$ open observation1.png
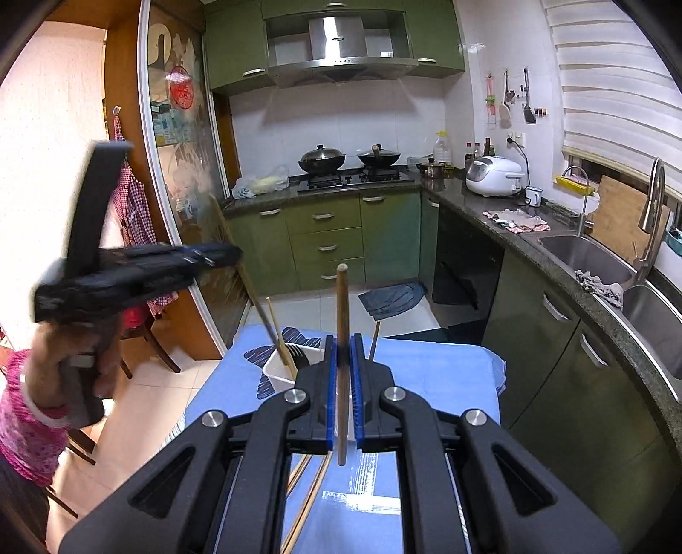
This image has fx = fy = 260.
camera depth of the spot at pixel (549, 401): 54.9 centimetres
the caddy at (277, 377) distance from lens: 31.7 centimetres
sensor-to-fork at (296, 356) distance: 37.3 centimetres
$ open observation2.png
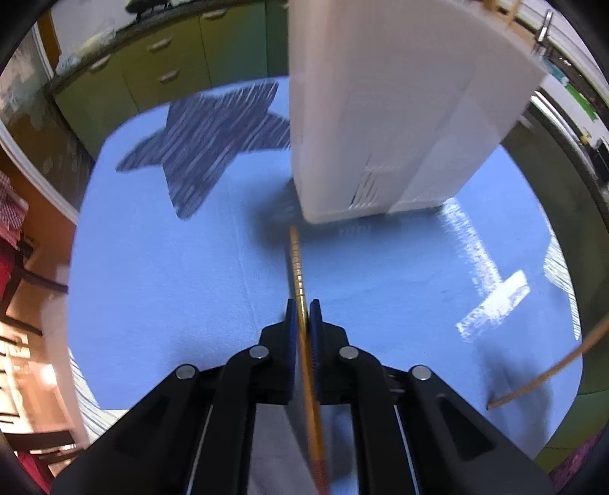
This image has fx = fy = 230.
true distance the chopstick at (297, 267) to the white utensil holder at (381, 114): 10.1 centimetres
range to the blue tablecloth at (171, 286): 14.7 centimetres
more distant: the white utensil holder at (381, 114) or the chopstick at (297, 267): The chopstick
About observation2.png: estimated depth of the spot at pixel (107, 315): 13.3 centimetres
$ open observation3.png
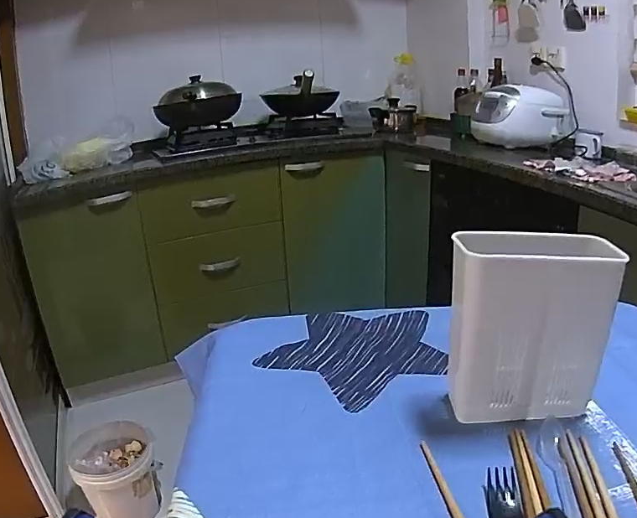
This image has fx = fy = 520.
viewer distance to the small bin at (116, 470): 115.6 centimetres
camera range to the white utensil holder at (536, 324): 38.6 centimetres
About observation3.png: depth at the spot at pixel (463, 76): 198.1 centimetres
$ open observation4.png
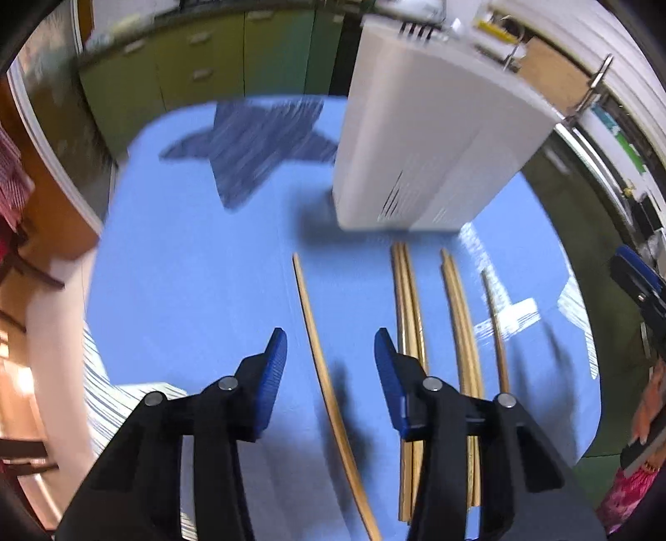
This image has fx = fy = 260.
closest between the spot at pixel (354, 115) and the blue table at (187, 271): The spot at pixel (354, 115)
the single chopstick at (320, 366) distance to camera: 16.3 centimetres
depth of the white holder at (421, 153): 13.7 centimetres
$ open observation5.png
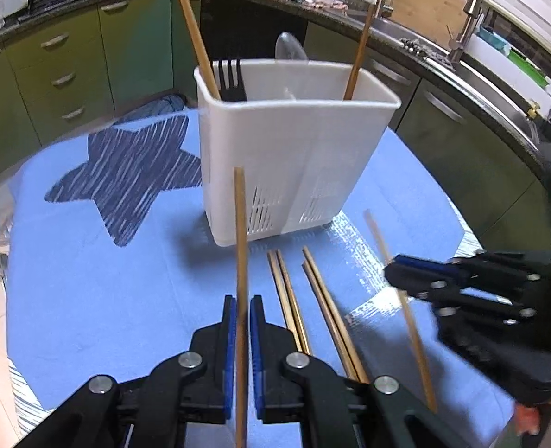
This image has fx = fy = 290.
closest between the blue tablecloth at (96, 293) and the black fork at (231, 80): The black fork
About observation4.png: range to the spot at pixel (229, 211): 20.7 centimetres
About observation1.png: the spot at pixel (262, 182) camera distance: 169.4 centimetres
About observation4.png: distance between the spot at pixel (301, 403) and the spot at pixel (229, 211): 16.5 centimetres
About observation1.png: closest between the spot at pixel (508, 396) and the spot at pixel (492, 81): The spot at pixel (508, 396)
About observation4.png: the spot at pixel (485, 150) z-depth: 13.1 centimetres
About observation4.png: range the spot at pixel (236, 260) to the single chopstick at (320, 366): 10.1 centimetres
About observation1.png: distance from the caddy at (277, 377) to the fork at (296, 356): 6.0 centimetres
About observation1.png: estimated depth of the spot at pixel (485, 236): 90.7 centimetres
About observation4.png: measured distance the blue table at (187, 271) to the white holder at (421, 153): 18.6 centimetres
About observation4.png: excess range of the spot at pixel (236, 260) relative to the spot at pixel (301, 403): 3.7 centimetres
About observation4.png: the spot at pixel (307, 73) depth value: 123.6 centimetres
